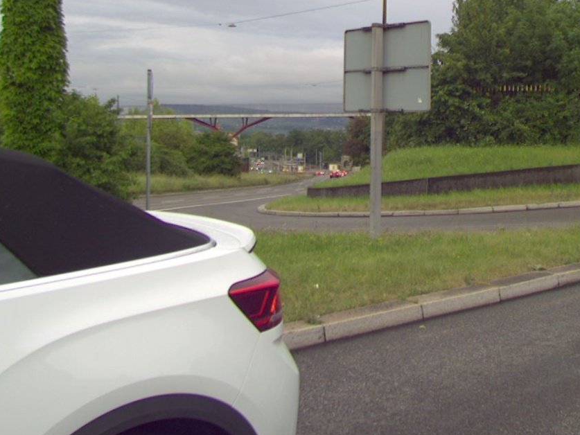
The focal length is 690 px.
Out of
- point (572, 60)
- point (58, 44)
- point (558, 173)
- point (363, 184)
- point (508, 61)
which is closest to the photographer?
point (58, 44)

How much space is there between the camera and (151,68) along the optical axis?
14.7 m

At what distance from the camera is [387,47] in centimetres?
1203

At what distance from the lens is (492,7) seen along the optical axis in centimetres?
3124

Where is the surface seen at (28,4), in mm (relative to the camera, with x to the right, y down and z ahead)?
(-4773, -3774, 12656)

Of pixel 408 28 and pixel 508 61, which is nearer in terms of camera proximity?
pixel 408 28

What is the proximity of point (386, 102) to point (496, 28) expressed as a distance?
20542mm

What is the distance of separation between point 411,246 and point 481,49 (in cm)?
2786

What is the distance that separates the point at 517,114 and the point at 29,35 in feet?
75.6

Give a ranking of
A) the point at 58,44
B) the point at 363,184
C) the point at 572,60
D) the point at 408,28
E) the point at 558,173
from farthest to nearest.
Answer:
the point at 572,60
the point at 363,184
the point at 558,173
the point at 58,44
the point at 408,28

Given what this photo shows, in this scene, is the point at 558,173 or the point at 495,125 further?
the point at 495,125

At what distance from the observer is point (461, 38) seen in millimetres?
31777

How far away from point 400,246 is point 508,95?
23.3 m

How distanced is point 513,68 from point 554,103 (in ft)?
8.44

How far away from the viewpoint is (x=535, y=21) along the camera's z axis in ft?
103

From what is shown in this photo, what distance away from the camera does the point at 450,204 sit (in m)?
21.0

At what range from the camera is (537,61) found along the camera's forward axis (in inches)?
1468

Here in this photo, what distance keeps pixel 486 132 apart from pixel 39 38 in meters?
23.0

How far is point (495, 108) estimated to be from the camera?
31.3 meters

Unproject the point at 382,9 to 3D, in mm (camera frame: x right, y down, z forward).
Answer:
(5562, -11854, 39552)

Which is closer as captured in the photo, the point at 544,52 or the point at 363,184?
the point at 363,184

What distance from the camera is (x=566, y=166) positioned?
22.5 m

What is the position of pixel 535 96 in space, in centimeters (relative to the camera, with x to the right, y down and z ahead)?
(1115, -521, 3011)
